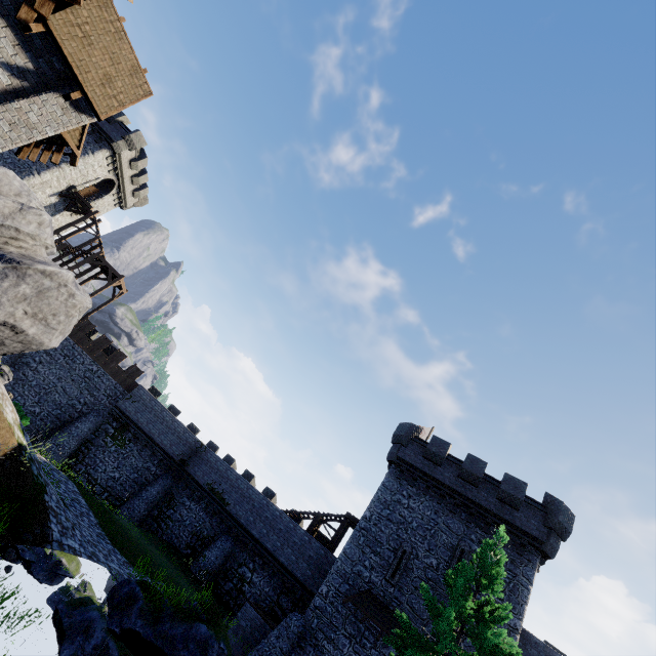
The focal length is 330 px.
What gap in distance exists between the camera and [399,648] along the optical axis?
12.1 meters

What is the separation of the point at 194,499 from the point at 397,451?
18127 millimetres

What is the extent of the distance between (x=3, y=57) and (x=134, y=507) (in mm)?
29524

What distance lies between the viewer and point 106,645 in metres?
25.7

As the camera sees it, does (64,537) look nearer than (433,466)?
Yes

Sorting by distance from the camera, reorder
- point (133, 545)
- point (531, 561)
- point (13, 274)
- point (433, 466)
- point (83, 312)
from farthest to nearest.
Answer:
point (433, 466) > point (531, 561) > point (133, 545) > point (83, 312) > point (13, 274)

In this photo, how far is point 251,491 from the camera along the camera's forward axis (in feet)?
90.7

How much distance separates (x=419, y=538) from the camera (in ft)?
68.4

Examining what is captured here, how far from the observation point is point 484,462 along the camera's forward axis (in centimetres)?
2252

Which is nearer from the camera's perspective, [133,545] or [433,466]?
[133,545]

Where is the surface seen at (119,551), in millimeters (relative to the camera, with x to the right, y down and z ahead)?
(-9807, 10530, 15422)

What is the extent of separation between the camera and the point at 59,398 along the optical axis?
2806 cm

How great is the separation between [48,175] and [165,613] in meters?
35.4

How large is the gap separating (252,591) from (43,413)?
72.4ft

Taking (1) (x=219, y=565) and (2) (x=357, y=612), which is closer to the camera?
(2) (x=357, y=612)

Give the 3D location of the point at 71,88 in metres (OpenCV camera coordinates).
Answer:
(-7.88, -7.35, 10.07)

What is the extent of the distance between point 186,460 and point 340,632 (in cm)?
1914

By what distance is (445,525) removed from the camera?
69.4 ft

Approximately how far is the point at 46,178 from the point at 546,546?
47.2 metres

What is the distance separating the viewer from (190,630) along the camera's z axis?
1075cm

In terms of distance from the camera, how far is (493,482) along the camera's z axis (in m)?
22.0

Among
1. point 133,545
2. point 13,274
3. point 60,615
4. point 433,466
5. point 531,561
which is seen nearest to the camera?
point 13,274

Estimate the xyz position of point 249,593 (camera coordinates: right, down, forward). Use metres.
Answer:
(-5.54, 18.78, 23.16)
